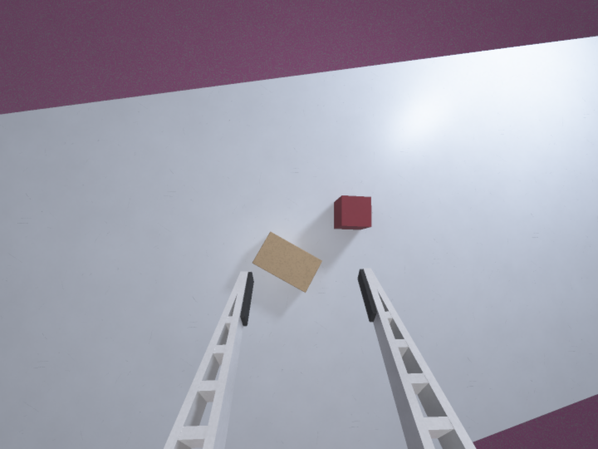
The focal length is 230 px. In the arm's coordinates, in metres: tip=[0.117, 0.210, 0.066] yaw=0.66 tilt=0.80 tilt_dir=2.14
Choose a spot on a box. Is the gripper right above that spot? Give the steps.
Box: pixel (287, 262)
Going straight down, the gripper lands at: (288, 263)
Gap right in the picture ≈ -0.002 m
Gap up in the picture ≈ 0.001 m
Picture right, in the arm's axes = (cos(yaw), sin(yaw)) = (cos(0.66), sin(0.66)) = (0.790, 0.613)
Picture up, in the arm's axes = (-sin(yaw), cos(yaw)) = (-0.613, 0.790)
Move = gap right × picture right + gap up × picture up = -0.002 × (0.790, 0.613) + 0.001 × (-0.613, 0.790) = (-0.002, 0.000) m
Goal = tip + move = (0.117, 0.210) + (-0.002, 0.000) = (0.115, 0.210) m
Distance to move = √((-0.002)² + 0.000²) = 0.002 m
Lined up (within 0.02 m)? 0.002 < 0.02, so yes
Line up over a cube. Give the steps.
Cube: pixel (352, 213)
Going straight down, the gripper lands at: (288, 263)
Gap right in the picture ≈ 0.079 m
Gap up in the picture ≈ 0.060 m
Picture right, in the arm's axes = (cos(yaw), sin(yaw)) = (cos(0.66), sin(0.66)) = (0.790, 0.613)
Picture up, in the arm's axes = (-sin(yaw), cos(yaw)) = (-0.613, 0.790)
Move = gap right × picture right + gap up × picture up = 0.079 × (0.790, 0.613) + 0.060 × (-0.613, 0.790) = (0.026, 0.096) m
Goal = tip + move = (0.117, 0.210) + (0.026, 0.096) = (0.143, 0.306) m
Distance to move = √(0.026² + 0.096²) = 0.099 m
Lined up before the move (within 0.02 m)? 0.099 ≥ 0.02, so no
